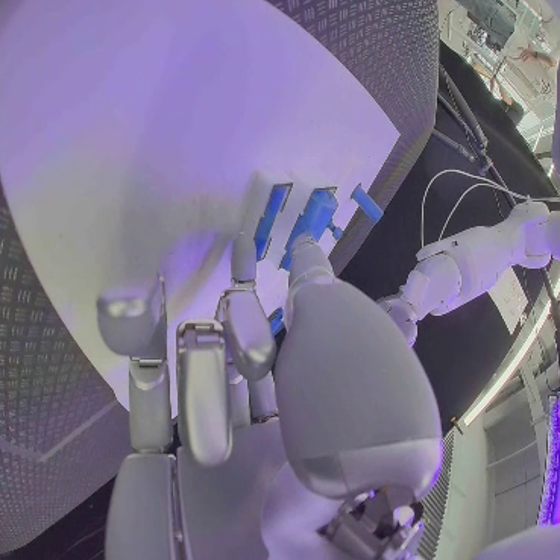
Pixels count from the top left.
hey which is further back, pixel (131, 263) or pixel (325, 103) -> Pixel (325, 103).
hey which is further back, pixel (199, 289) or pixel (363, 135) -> Pixel (363, 135).
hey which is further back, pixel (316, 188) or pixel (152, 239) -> Pixel (316, 188).
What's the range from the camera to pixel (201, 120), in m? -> About 0.070 m.
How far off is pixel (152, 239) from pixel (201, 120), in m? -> About 0.048 m.
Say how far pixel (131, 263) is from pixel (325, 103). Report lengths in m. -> About 0.134 m.
